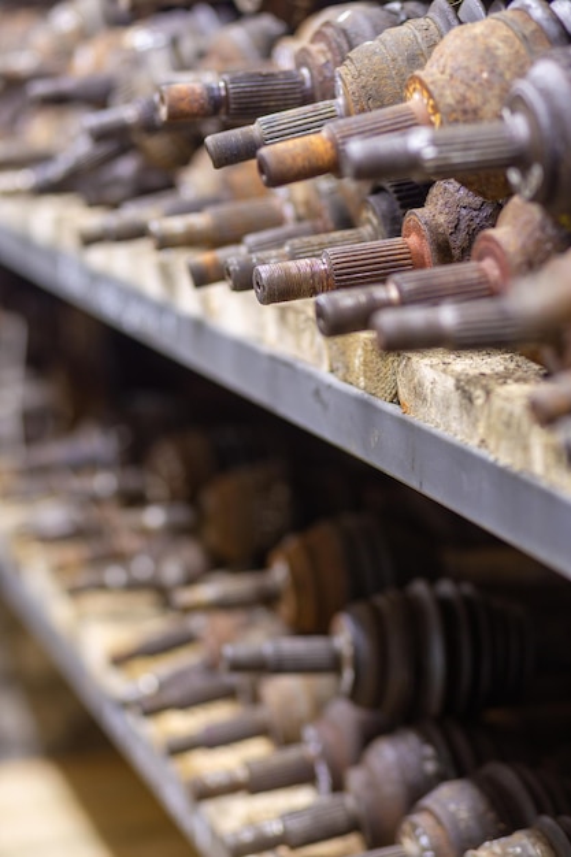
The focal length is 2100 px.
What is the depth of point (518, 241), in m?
1.468
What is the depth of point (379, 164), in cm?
139.6
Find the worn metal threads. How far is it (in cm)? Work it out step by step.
Position in the image: (447, 326)
Opposite edges: (374, 329), (516, 323)
Span in the image = √((516 − 374)² + (329 − 323)²) = 142 px
Actual span ≈ 9.2 cm
Depth = focal length × actual span / span in the image = 2100 × 9.2 / 142 = 136.1 cm
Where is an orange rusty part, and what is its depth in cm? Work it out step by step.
Position in the image: (478, 67)
Opposite edges: (426, 106), (536, 23)
Span in the image = √((536 − 426)² + (106 − 23)²) = 138 px
Actual span ≈ 9.9 cm
Depth = focal length × actual span / span in the image = 2100 × 9.9 / 138 = 150.7 cm
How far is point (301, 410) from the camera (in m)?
1.908
